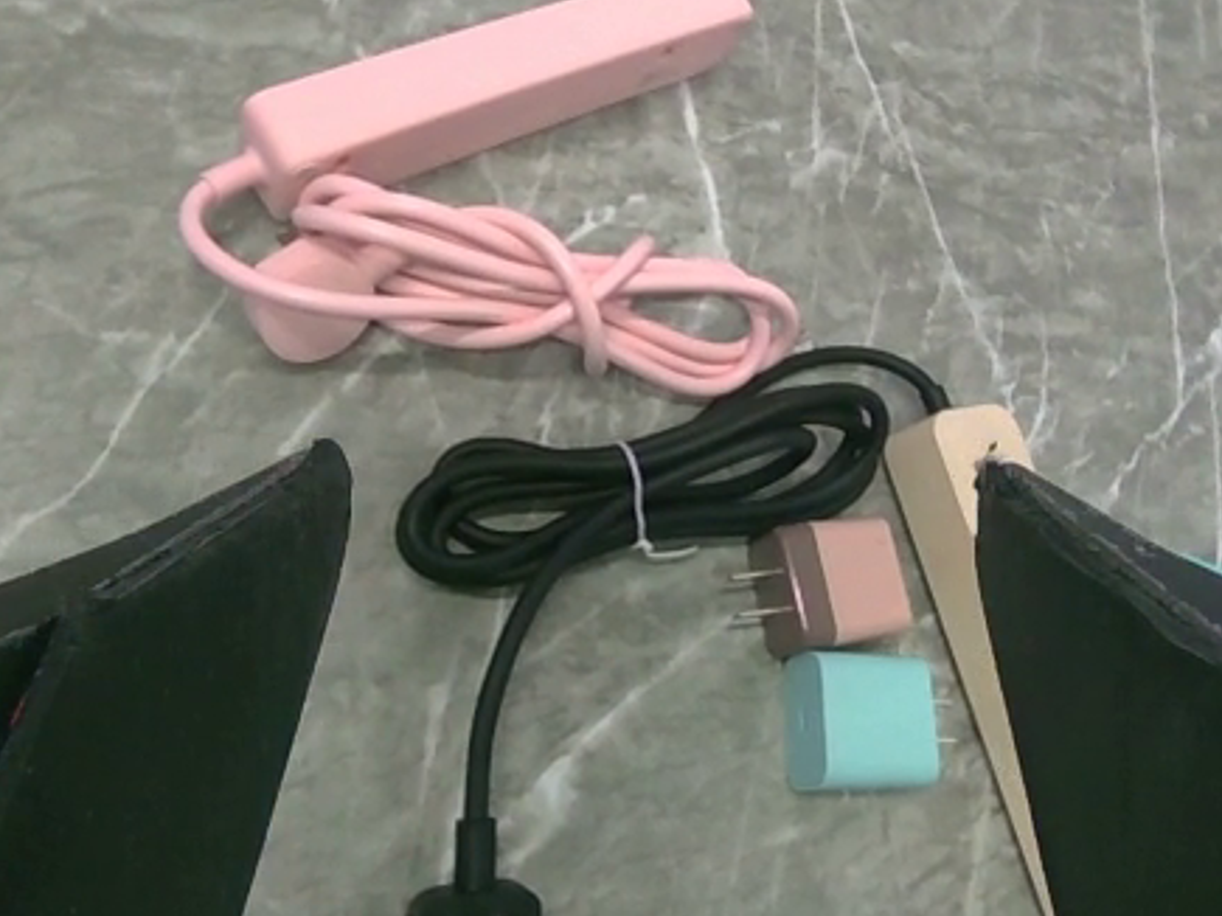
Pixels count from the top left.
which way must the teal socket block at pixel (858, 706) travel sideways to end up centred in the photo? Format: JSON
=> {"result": "left"}
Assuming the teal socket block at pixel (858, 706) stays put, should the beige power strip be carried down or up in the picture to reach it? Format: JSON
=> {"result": "down"}
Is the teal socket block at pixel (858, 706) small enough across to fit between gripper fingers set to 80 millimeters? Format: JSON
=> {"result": true}
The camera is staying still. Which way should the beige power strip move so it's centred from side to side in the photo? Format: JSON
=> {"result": "left"}
